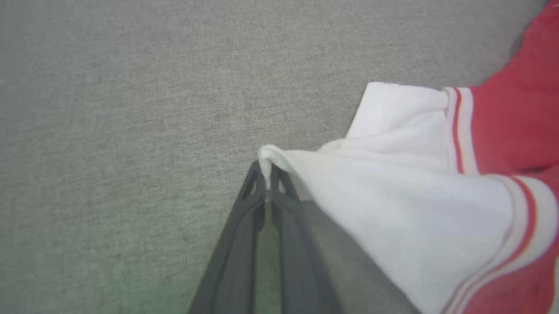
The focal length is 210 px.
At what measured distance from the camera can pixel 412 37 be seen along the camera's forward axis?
162 millimetres

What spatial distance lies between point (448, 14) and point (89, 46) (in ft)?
0.963

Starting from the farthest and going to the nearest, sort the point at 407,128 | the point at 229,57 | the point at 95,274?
the point at 229,57 > the point at 407,128 > the point at 95,274

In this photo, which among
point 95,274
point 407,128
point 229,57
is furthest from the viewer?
point 229,57

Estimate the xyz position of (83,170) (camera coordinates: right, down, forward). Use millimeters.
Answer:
(-107, 11, 113)

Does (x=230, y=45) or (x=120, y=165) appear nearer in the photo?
(x=120, y=165)

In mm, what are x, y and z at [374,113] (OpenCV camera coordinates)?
(59, -23, 131)

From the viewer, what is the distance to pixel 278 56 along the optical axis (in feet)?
0.489

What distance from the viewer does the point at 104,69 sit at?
0.142 meters

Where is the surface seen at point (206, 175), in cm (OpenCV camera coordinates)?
(-3.9, 1.3, 11.4)

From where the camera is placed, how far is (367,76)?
0.143m

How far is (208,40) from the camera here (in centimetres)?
15.5

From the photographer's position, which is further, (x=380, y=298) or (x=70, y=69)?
(x=70, y=69)

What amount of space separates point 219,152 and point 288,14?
0.421 ft

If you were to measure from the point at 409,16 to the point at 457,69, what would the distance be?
0.200 feet

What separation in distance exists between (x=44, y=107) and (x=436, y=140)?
0.244m

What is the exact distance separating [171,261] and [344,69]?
151 millimetres

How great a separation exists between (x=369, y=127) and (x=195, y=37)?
0.452 feet

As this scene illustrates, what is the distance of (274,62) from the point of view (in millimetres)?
147

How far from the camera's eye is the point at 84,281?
94mm

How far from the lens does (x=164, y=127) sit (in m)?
0.124

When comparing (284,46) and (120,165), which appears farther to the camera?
(284,46)

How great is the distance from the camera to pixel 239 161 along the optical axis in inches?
4.61
